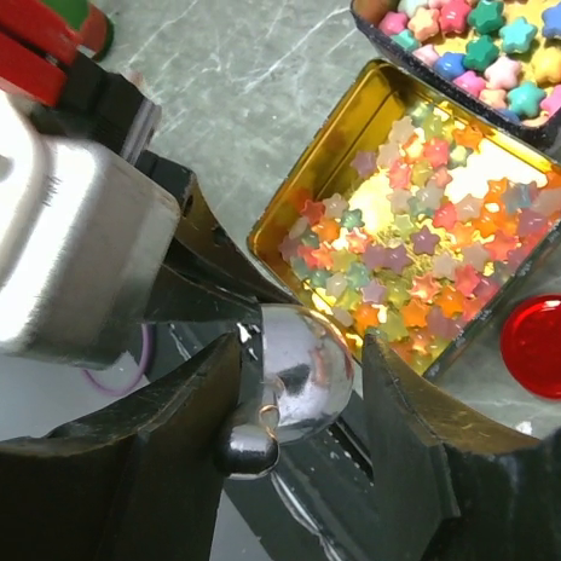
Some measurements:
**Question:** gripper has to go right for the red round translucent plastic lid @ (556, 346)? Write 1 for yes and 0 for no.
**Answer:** 1

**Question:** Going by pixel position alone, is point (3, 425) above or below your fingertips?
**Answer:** Below.

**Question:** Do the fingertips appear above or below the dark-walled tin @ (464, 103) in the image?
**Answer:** Below.

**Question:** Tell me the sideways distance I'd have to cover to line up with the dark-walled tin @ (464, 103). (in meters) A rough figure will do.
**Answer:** 0.10 meters right.

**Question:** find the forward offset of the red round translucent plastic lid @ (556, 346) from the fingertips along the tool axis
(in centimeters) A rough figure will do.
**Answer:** About 8 centimeters.

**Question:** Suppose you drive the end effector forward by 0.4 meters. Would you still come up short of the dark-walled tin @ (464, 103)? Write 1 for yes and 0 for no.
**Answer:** 0

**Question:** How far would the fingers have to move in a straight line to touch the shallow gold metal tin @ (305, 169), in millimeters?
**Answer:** About 237 millimeters.

